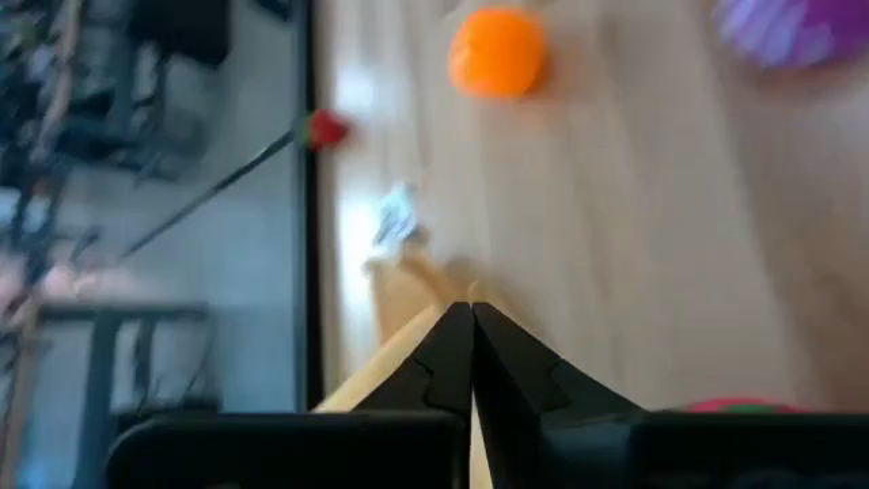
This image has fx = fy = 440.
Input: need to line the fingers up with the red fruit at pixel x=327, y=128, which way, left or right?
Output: My answer: left.
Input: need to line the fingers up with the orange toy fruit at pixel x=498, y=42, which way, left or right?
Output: My answer: right.
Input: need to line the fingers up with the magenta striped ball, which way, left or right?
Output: My answer: right.
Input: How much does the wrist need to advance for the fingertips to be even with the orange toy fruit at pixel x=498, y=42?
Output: I'd say 17.2 centimeters.
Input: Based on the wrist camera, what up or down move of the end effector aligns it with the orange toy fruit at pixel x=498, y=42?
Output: Looks like 8.0 centimeters up.
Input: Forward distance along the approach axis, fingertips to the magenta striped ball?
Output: About 8.5 centimeters.
